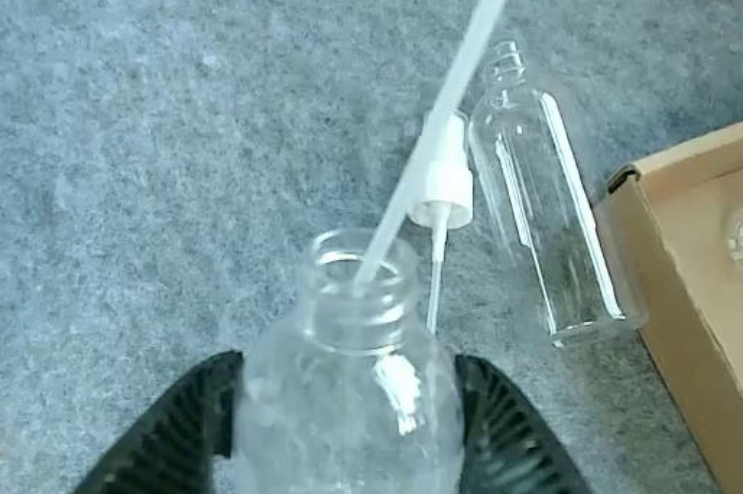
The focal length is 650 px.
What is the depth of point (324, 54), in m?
0.261
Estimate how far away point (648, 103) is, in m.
0.271
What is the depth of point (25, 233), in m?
0.222
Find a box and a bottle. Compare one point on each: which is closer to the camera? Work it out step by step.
Box: at (704, 353), depth ≈ 20.4 cm
Bottle: at (537, 200), depth ≈ 24.9 cm
Comparison: 20.4 < 24.9
Answer: box
